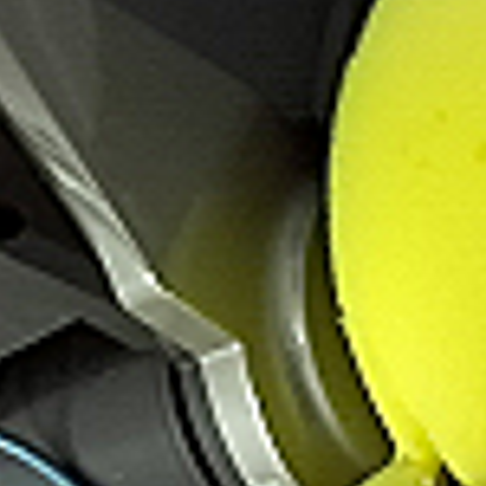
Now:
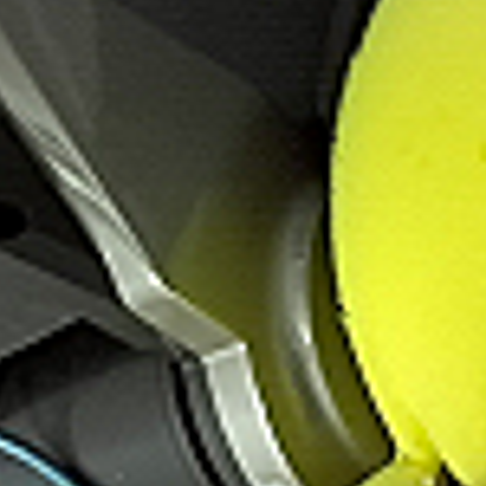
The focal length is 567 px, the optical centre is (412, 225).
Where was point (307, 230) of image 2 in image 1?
[303, 230]
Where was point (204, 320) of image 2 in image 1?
[199, 321]
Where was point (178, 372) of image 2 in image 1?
[174, 372]
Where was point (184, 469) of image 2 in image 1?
[182, 470]
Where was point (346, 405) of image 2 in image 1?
[341, 404]
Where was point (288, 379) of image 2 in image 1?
[282, 378]
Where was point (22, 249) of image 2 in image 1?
[19, 249]
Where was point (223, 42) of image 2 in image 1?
[220, 43]
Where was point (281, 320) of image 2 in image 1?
[276, 321]
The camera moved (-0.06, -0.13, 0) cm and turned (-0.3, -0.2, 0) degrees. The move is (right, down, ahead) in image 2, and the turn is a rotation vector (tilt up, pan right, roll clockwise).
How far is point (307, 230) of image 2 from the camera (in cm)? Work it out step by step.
Same point in image 1: (303, 230)
Lens distortion: small
Without the rotation = (303, 230) rotated by (0.3, 0.2, 0) degrees = (305, 227)
Shift in y = 227 - 230 = -3 px, too small to triangulate
Depth ≈ 15.1 cm
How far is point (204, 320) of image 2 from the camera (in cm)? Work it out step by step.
Same point in image 1: (199, 321)
Lens distortion: small
Without the rotation = (199, 321) rotated by (0.3, 0.2, 0) degrees = (201, 318)
Shift in x = 201 - 204 = -3 px, too small to triangulate
Depth ≈ 13.0 cm
